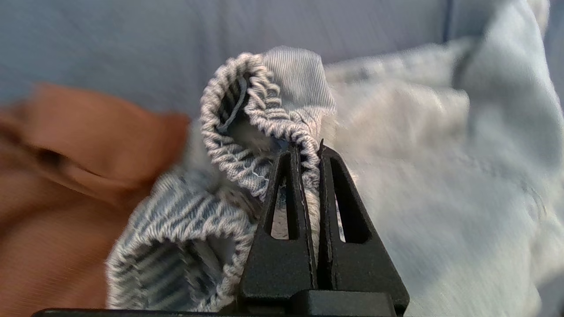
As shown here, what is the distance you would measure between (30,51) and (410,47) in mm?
259

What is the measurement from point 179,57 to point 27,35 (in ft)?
0.237

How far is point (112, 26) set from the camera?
0.521ft

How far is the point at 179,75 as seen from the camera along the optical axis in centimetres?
17.2

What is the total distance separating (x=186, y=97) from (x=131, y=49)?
0.129ft

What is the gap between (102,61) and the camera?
15.8 cm

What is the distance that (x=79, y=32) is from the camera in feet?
0.501

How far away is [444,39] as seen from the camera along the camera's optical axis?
254mm

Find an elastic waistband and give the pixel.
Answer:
(250, 103)

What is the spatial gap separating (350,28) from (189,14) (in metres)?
0.125

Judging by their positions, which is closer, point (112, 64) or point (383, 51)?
point (112, 64)

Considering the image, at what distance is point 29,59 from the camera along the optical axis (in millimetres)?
144

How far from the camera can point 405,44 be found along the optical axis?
242 mm

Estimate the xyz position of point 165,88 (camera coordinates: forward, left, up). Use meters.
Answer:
(0.168, 0.068, 0.043)

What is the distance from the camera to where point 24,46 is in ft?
0.469

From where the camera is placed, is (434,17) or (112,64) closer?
(112,64)

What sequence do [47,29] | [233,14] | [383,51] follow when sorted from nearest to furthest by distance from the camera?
[47,29], [233,14], [383,51]

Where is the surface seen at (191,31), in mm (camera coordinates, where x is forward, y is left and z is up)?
(176, 56, 80)
